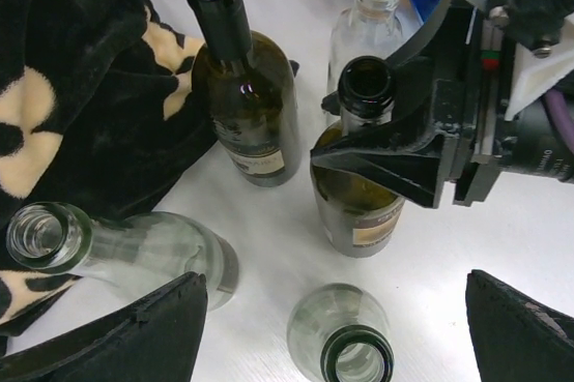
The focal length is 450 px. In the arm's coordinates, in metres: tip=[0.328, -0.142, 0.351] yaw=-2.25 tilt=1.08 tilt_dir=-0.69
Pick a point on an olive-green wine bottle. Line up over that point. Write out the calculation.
Olive-green wine bottle: pixel (359, 205)
Where the gripper would land: (329, 295)
Error right in the image ≈ 0.021 m
Error up in the image ≈ 0.059 m
Image right, in the arm's axes = (cos(yaw), sin(yaw)) = (cos(-2.25), sin(-2.25)) = (-0.628, -0.778)
Image up, in the arm's axes = (-sin(yaw), cos(yaw)) = (0.778, -0.628)
Move = error right × image right + error up × image up = 0.021 × (-0.628, -0.778) + 0.059 × (0.778, -0.628) = (0.033, -0.053) m
New position = tip + move = (0.328, -0.142) + (0.033, -0.053) = (0.361, -0.195) m
Distance to move = √(0.033² + (-0.053)²) = 0.062 m
Lined up to begin with (within 0.02 m)? 0.062 ≥ 0.02, so no
